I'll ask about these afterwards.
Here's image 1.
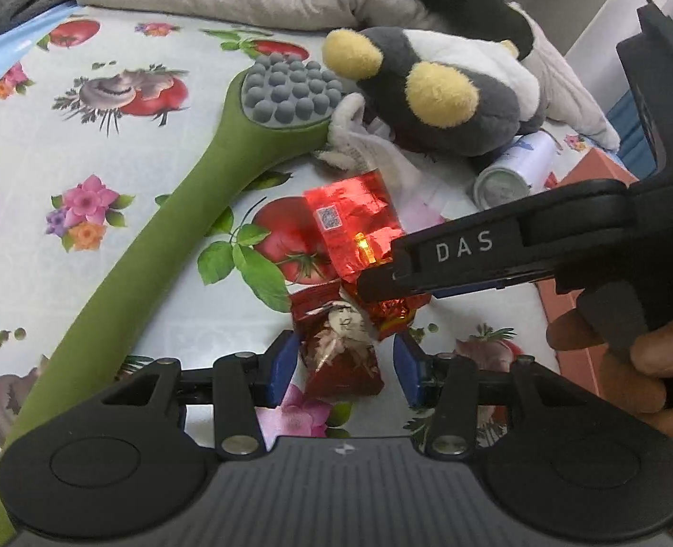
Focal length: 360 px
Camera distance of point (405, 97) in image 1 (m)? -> 0.282 m.
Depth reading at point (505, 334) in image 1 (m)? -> 0.252 m.
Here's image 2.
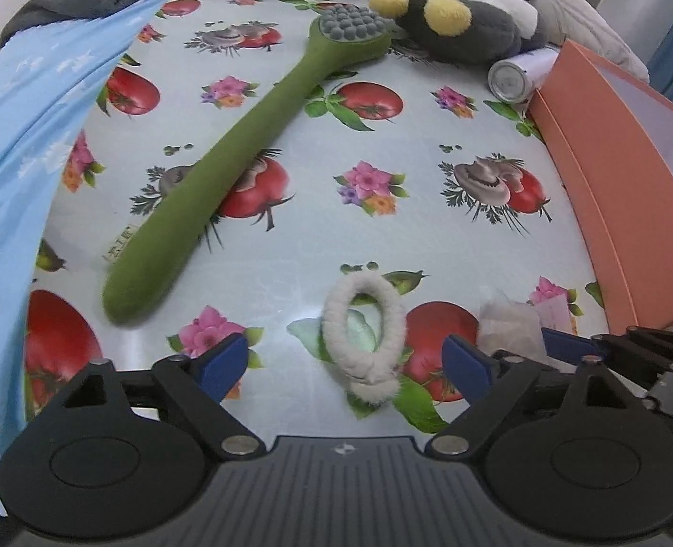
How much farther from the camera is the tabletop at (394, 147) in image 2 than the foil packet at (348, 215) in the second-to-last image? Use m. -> 0.087 m.
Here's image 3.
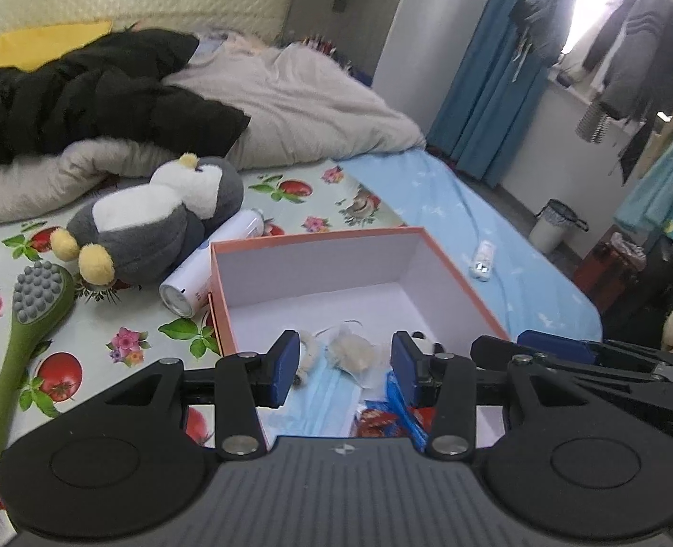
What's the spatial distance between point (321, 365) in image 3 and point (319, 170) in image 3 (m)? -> 0.502 m.
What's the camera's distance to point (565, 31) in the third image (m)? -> 0.986 m.
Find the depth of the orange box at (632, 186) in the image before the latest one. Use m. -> 0.222 m.
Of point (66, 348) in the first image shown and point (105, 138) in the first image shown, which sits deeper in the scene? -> Point (105, 138) in the first image shown.
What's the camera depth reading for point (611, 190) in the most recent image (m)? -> 1.659 m.
